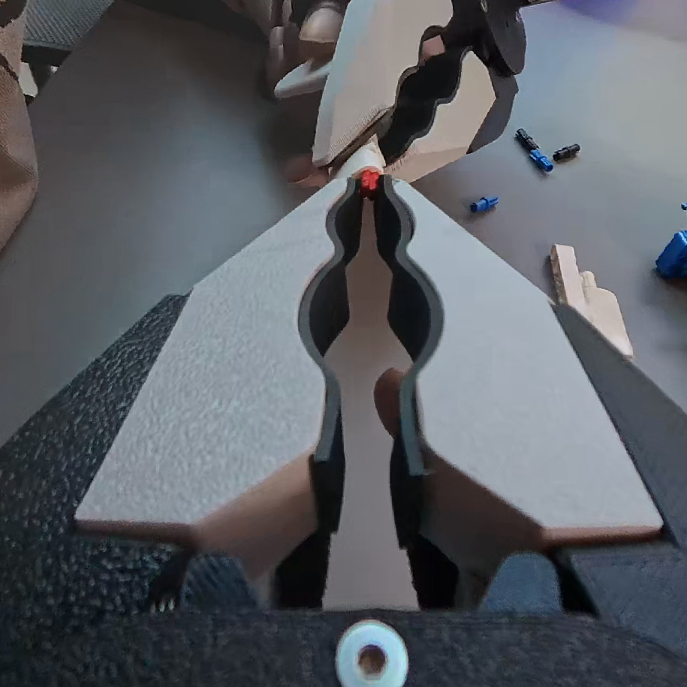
Could you work out the distance between the point at 231,121 and the point at 568,526? Give it in centimetres. Tell me briefly.
Answer:
Looks like 27 cm.
Report the point-to-point distance between the point at 263,516 and the point at 254,122. Give it in centimetres. Tell me briefly.
Answer:
I get 26 cm.
what depth is the point at 231,121 at
Give it in centimetres. Tell me briefly.
Answer:
Somewhere near 29 cm.
Please report the distance between the lens and the point at 653,227. Give it in centimetres. Tell me briefly.
Answer:
About 28 cm from the camera.
What's the range from the camera to the point at 254,122? Give it in centimetres. Tell me briefly.
Answer:
29 cm or so.
